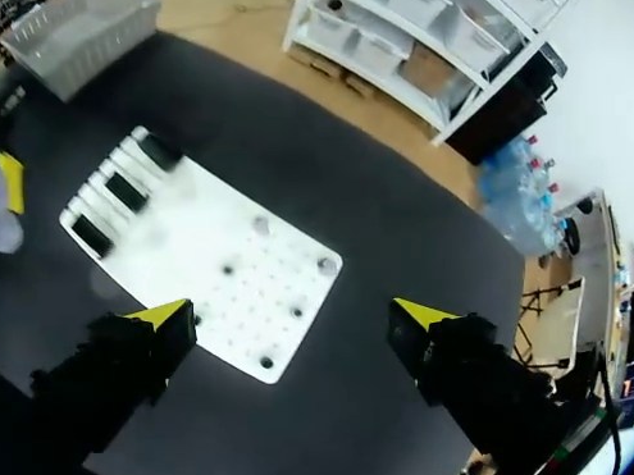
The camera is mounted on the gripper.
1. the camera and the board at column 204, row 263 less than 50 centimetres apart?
yes
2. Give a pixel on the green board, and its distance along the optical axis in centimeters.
no green board in view
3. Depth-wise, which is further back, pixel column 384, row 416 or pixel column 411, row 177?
pixel column 411, row 177
